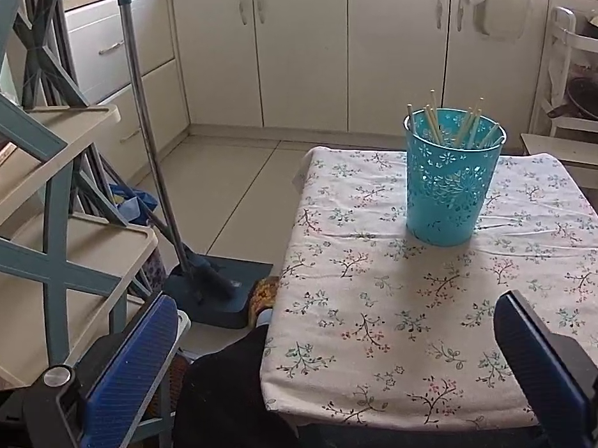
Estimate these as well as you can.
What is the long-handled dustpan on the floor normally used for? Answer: collecting swept-up dirt
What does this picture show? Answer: A gripper's view of a cloth-covered table holding a teal perforated container of thin sticks, with pale cabinets behind it and shelves and a dustpan to the left.
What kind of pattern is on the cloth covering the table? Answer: small floral sprigs
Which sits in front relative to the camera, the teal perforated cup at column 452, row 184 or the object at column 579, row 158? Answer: the teal perforated cup
